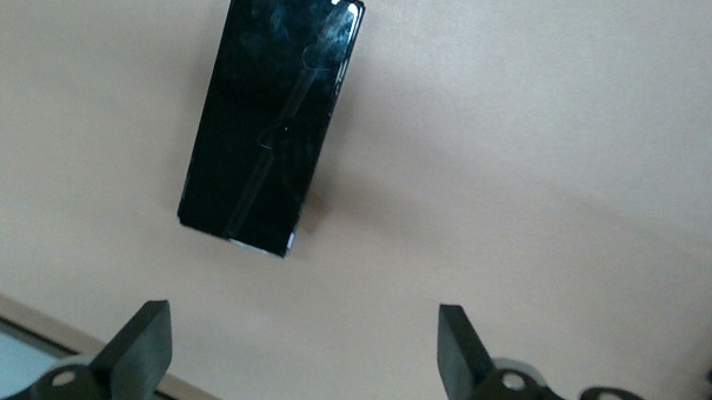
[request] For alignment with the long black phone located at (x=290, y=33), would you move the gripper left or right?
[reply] left
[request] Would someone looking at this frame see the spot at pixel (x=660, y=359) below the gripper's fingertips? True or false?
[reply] true
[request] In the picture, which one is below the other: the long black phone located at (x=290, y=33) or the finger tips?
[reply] the finger tips
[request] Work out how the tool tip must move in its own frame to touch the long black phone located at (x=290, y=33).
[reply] 1.3 centimeters to the left, 11.0 centimeters up, 8.4 centimeters forward
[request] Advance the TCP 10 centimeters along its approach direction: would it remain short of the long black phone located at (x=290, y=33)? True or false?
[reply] false
